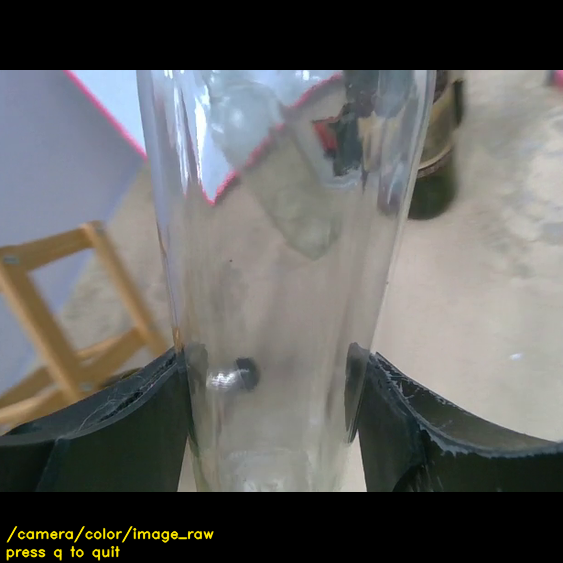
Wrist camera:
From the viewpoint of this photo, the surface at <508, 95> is 432 mm away.
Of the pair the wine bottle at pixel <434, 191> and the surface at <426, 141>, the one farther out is the wine bottle at pixel <434, 191>.
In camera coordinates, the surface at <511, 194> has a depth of 383 mm.
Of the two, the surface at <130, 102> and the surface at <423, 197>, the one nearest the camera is the surface at <423, 197>.
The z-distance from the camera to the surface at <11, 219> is 546 mm.
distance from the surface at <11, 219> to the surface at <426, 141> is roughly 538 mm
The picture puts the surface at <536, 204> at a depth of 367 mm.
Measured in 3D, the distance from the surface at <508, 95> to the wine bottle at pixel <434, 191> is 177 mm.
